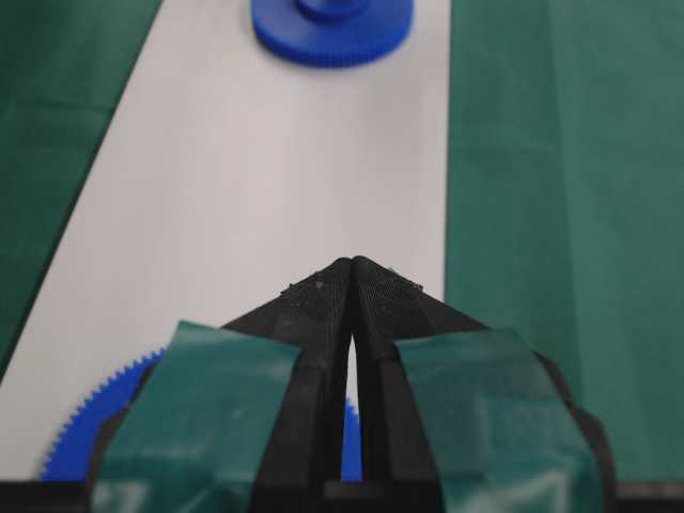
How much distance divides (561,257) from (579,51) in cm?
19.8

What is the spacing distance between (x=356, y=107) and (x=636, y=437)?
25.6cm

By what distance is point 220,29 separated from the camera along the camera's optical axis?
0.488 meters

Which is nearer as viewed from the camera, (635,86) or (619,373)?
(619,373)

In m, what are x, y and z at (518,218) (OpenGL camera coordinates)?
(0.114, 0.020, -0.407)

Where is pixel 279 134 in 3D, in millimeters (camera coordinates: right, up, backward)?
(-31, 74, -429)

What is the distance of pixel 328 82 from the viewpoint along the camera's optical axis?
1.507ft

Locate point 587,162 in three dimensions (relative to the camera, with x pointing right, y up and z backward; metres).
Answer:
(0.166, 0.058, -0.438)

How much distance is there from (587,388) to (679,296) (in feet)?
0.283

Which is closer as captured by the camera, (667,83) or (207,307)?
(207,307)

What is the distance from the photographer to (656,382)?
13.76 inches

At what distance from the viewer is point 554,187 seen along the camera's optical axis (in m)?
0.423

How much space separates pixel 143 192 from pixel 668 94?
369mm

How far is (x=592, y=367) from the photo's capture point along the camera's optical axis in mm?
353

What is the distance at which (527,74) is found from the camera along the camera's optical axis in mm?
488

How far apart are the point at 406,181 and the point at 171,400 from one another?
0.346 meters

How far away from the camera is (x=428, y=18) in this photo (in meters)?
0.507

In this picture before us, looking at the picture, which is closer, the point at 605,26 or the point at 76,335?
the point at 76,335

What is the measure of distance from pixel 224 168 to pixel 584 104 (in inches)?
9.97

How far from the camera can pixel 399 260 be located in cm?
37.9

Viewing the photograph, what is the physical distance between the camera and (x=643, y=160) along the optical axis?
442 mm
